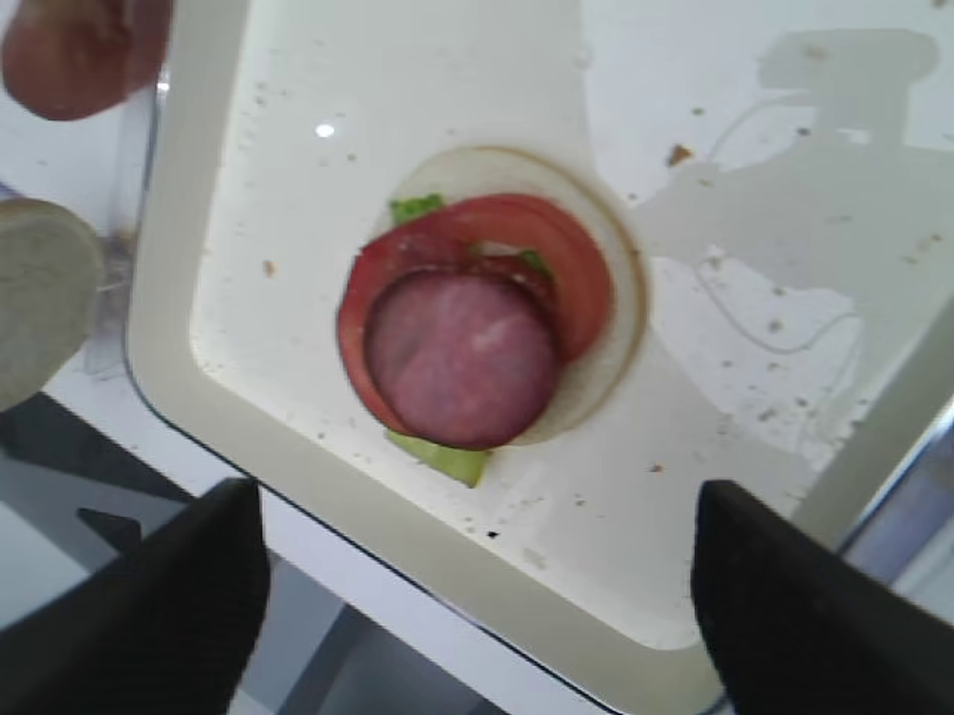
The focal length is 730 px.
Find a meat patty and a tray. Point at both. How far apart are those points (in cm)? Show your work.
Meat patty: at (462, 350), depth ≈ 20.7 cm
Tray: at (790, 373), depth ≈ 20.8 cm
Gap in the image plane ≈ 9.3 cm
Depth gap = 20.8 - 20.7 = 0.1 cm
Straight-line distance = √(gap in the image plane² + depth gap²) = √(9.3² + 0.1²) = 9.3 cm
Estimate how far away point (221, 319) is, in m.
0.30
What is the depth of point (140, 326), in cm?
28.6
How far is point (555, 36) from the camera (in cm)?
20.7
